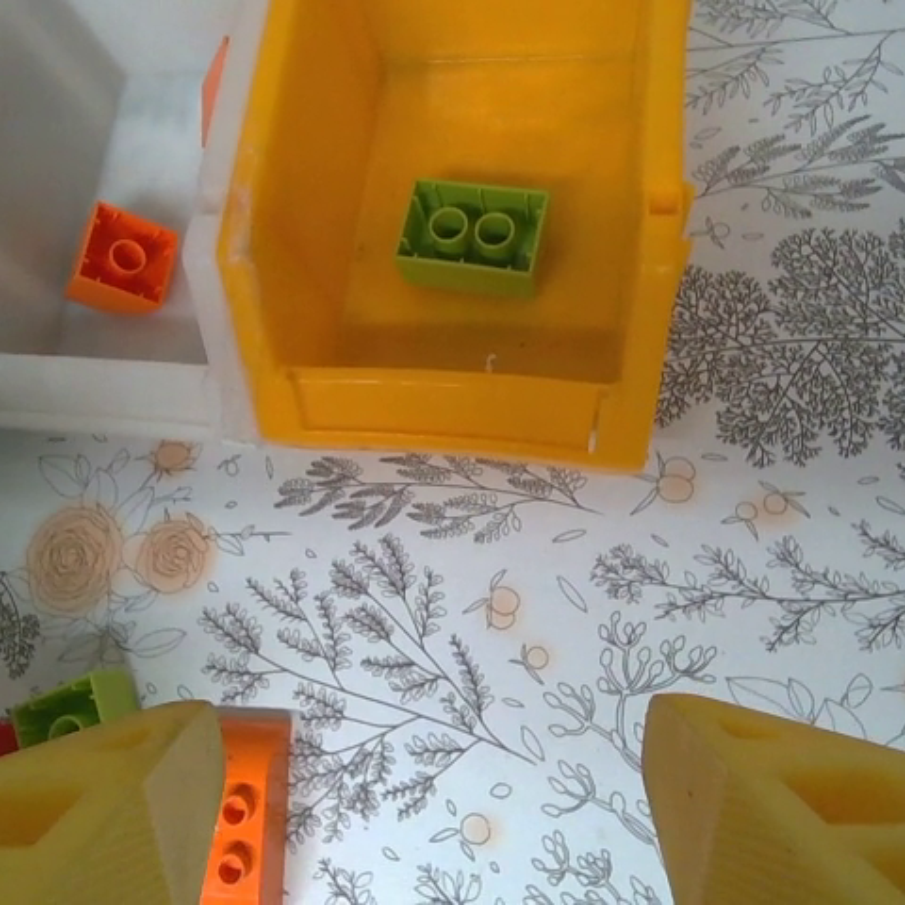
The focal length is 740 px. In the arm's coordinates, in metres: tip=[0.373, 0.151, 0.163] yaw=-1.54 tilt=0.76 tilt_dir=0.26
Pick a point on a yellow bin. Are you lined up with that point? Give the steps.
Yellow bin: at (438, 408)
Where the gripper would land if lowered straight down: (527, 700)
Gap right in the image ≈ -0.018 m
Gap up in the image ≈ 0.083 m
Image right, in the arm's axes = (cos(yaw), sin(yaw)) = (cos(-1.54), sin(-1.54)) = (0.031, -1.000)
Image up, in the arm's axes = (-sin(yaw), cos(yaw)) = (1.000, 0.031)
Move = gap right × image right + gap up × image up = -0.018 × (0.031, -1.000) + 0.083 × (1.000, 0.031) = (0.082, 0.021) m
Goal = tip + move = (0.373, 0.151) + (0.082, 0.021) = (0.455, 0.172) m
Length of the move = √(0.082² + 0.021²) = 0.085 m
Lined up (within 0.02 m)? 0.085 ≥ 0.02, so no
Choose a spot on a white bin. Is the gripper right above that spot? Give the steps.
White bin: at (25, 168)
Where the gripper would land if lowered straight down: (527, 700)
Gap right in the image ≈ -0.176 m
Gap up in the image ≈ 0.194 m
Image right, in the arm's axes = (cos(yaw), sin(yaw)) = (cos(-1.54), sin(-1.54)) = (0.031, -1.000)
Image up, in the arm's axes = (-sin(yaw), cos(yaw)) = (1.000, 0.031)
Move = gap right × image right + gap up × image up = -0.176 × (0.031, -1.000) + 0.194 × (1.000, 0.031) = (0.189, 0.182) m
Goal = tip + move = (0.373, 0.151) + (0.189, 0.182) = (0.562, 0.333) m
Length of the move = √(0.189² + 0.182²) = 0.262 m
Lined up (within 0.02 m)? 0.262 ≥ 0.02, so no
